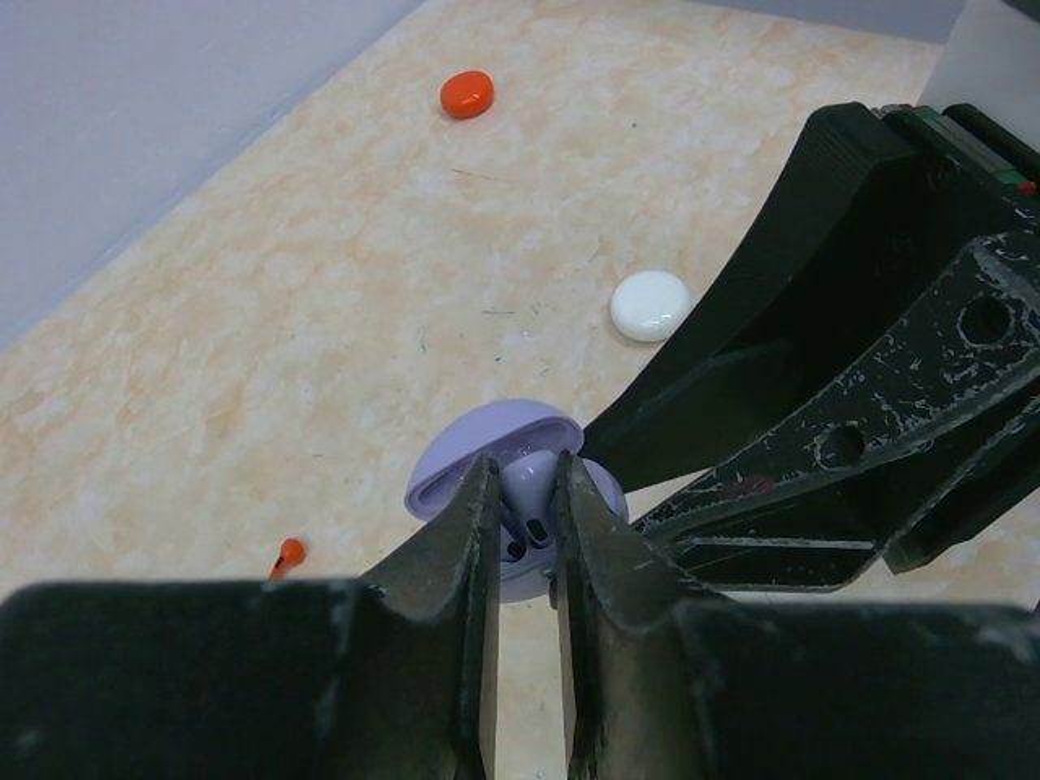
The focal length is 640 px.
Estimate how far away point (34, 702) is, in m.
0.030
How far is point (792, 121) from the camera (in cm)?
47.0
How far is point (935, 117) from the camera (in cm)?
12.2
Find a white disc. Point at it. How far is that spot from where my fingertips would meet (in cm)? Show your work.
Where the fingertips would meet: at (532, 472), depth ≈ 14.9 cm
White disc: at (652, 301), depth ≈ 39.0 cm
Ahead = object depth − fingertip depth = 39.0 − 14.9 = 24.1 cm
Right of the fingertips ≈ 7.5 cm
Down from the fingertips ≈ -7.4 cm
Total distance = √(ahead² + right² + down²) = √(24.1² + 7.5² + (-7.4)²) = 26.3 cm
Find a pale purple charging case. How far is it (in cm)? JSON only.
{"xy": [504, 429], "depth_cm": 14.7}
